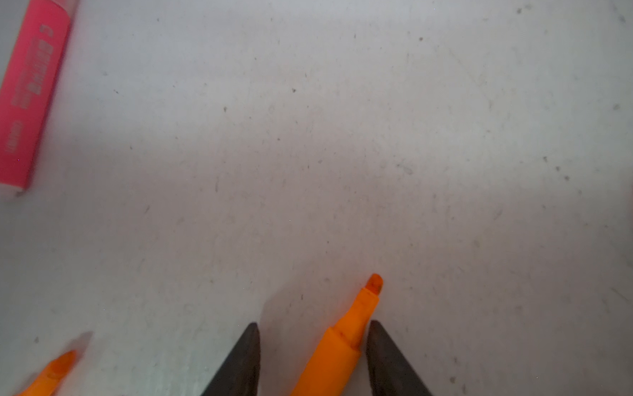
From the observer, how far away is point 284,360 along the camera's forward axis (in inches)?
3.93

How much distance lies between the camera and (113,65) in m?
0.13

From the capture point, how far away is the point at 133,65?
129mm

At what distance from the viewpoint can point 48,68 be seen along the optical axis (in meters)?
0.13

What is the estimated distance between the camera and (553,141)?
11.7cm

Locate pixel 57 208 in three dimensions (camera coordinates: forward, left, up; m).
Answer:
(0.113, 0.126, -0.005)

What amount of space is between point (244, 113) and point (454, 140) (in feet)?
0.34

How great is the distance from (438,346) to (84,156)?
186mm

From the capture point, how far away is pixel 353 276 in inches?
4.17

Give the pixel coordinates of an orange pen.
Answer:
(337, 359)

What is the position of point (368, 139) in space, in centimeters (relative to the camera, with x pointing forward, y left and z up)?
(11.9, -2.5, 2.7)

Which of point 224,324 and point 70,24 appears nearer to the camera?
point 224,324

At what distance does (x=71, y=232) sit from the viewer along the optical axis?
4.36 inches

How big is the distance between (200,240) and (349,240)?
69mm

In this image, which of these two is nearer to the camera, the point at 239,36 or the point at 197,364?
the point at 197,364

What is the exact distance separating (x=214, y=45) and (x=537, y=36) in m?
0.17

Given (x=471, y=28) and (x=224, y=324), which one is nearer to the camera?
(x=224, y=324)

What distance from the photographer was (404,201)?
4.41 inches
